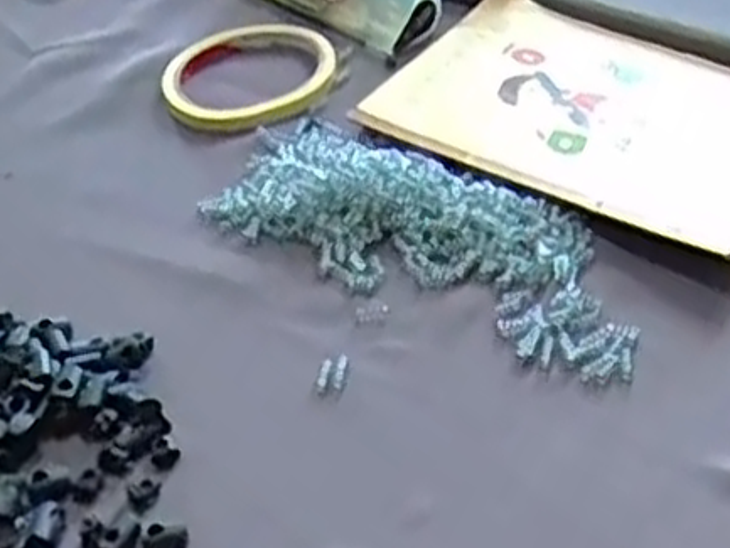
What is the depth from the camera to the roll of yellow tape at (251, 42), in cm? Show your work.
Edge pixels: (165, 103), (334, 49)
True size across the line of sight ≈ 9.7 cm
Size in the image = sqrt((334 - 165)^2 + (103 - 49)^2) = 177 px
Focal length ≈ 1150 px
Depth = focal length * true size / size in the image = 1150 * 9.7 / 177 = 63.0 cm
